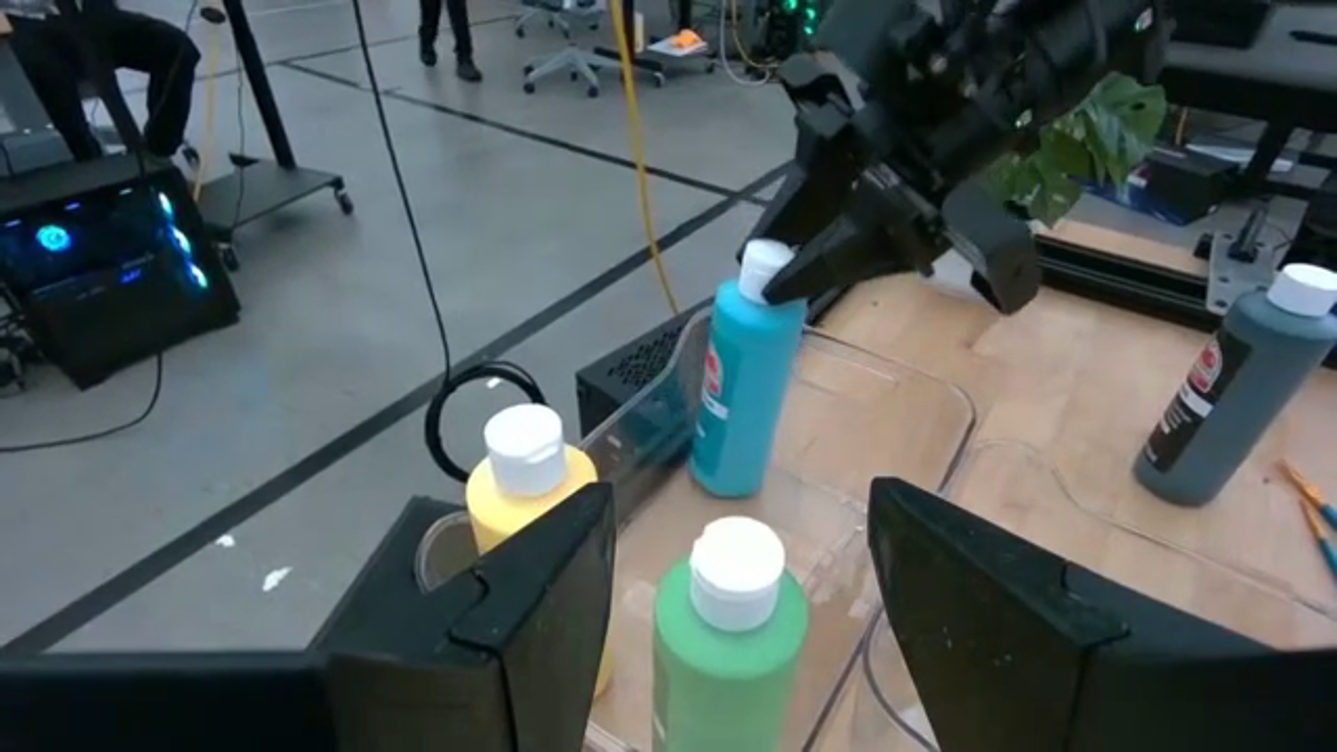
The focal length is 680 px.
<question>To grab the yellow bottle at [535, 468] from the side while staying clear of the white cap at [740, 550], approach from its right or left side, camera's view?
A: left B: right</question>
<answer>A</answer>
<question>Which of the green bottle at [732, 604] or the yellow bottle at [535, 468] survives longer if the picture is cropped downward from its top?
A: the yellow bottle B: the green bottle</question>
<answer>B</answer>
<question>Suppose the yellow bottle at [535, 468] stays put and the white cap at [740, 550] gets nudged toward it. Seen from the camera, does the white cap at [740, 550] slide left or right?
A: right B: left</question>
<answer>B</answer>
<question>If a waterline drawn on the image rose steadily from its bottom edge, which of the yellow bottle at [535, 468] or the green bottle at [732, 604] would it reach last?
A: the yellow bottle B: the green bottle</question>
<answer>A</answer>
